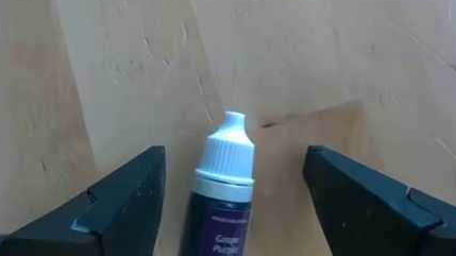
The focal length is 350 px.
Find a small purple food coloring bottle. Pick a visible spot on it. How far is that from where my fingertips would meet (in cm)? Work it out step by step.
Where the fingertips would meet: pixel (246, 165), depth ≈ 10.9 cm
Small purple food coloring bottle: pixel (216, 219), depth ≈ 9.2 cm
Forward = object depth - fingertip depth = 9.2 - 10.9 = -1.7 cm
Right of the fingertips ≈ -0.9 cm
Down from the fingertips ≈ 1.1 cm
Distance = sqrt(forward^2 + right^2 + down^2) = sqrt((-1.7)^2 + (-0.9)^2 + 1.1^2) = 2.2 cm
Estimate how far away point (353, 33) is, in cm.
11.2
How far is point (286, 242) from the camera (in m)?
0.11
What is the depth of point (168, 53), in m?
0.12
